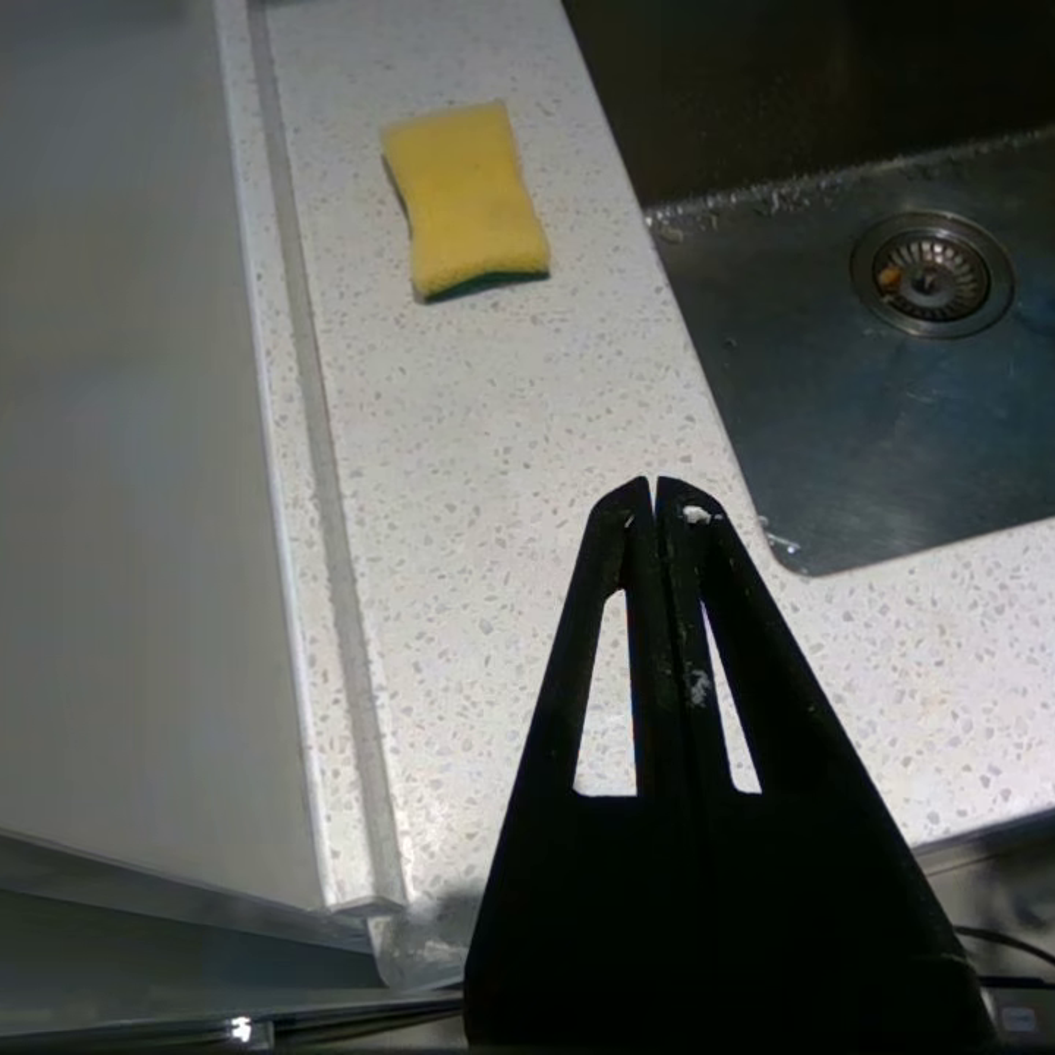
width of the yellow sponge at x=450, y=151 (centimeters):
4.7
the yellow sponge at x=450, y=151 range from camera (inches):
15.1
